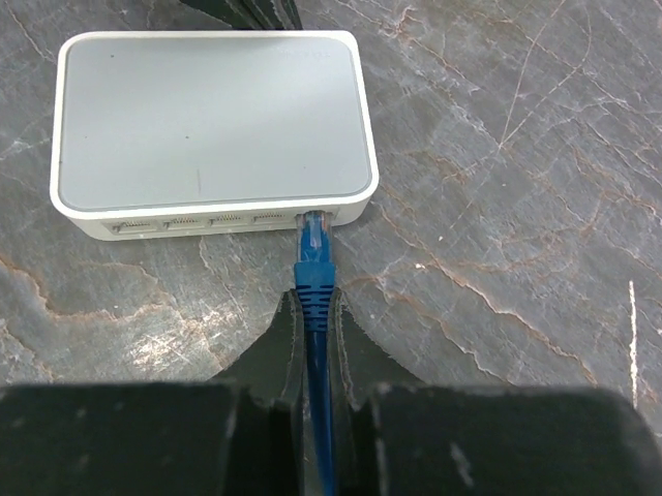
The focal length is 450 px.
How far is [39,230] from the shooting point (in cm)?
15.1

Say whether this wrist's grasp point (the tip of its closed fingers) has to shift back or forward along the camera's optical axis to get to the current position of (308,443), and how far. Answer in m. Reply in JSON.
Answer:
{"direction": "back", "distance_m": 0.076}

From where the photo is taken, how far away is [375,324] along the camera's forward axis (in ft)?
0.520

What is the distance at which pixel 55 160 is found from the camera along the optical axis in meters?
0.136

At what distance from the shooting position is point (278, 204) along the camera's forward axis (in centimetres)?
14.1

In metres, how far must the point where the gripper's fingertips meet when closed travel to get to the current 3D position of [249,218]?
0.036

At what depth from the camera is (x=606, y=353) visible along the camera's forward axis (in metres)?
0.168

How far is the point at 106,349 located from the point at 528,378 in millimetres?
146

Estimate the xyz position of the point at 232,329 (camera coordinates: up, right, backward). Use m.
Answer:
(-0.028, -0.034, -0.151)

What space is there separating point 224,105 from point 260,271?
5.7 centimetres

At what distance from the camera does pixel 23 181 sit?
0.510ft

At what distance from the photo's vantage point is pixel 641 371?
16.8 cm

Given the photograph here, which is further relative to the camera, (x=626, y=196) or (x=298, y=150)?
(x=626, y=196)

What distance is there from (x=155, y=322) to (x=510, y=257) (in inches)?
5.21

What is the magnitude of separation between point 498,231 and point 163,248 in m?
0.126

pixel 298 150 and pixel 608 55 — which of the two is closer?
pixel 298 150

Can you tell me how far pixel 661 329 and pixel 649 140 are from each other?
0.085 meters

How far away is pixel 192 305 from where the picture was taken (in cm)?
15.1

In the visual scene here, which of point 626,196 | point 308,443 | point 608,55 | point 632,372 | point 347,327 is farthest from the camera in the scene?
point 608,55

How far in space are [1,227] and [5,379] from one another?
0.051m

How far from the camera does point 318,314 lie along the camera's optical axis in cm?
12.5

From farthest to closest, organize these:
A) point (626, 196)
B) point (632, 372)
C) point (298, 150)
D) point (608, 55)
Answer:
point (608, 55) > point (626, 196) > point (632, 372) > point (298, 150)

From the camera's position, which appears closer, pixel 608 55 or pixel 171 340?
pixel 171 340

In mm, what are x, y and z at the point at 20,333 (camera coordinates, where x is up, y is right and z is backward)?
(-28, -100, -141)

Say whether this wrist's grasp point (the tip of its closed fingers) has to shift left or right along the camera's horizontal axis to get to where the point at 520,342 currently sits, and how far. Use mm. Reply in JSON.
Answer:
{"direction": "right", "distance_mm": 73}

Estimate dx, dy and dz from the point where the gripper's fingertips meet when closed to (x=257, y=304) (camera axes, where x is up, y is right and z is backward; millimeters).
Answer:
(-2, -22, -5)

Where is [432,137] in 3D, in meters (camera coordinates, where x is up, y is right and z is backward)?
(0.045, 0.042, -0.184)
